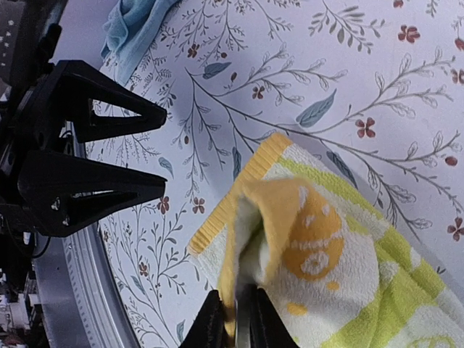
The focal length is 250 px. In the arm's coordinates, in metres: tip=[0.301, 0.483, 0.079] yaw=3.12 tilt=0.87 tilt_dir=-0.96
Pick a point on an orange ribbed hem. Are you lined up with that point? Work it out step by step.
Orange ribbed hem: pixel (272, 148)
Where the gripper would land if it went straight down: (296, 271)
Gap right in the picture ≈ -0.004 m
Gap up in the picture ≈ 0.077 m
Picture right, in the arm's axes = (cos(yaw), sin(yaw)) = (cos(3.12), sin(3.12)) = (-1.000, 0.022)
Picture up, in the arm's axes = (-sin(yaw), cos(yaw)) = (-0.022, -1.000)
Move = gap right * picture right + gap up * picture up = -0.004 * (-1.000, 0.022) + 0.077 * (-0.022, -1.000) = (0.002, -0.077) m
Goal = tip + move = (0.301, 0.483) + (0.002, -0.077) = (0.303, 0.406) m
Distance to move = sqrt(0.002^2 + (-0.077)^2) = 0.077 m
Lined up (within 0.02 m)? 0.077 >= 0.02, so no
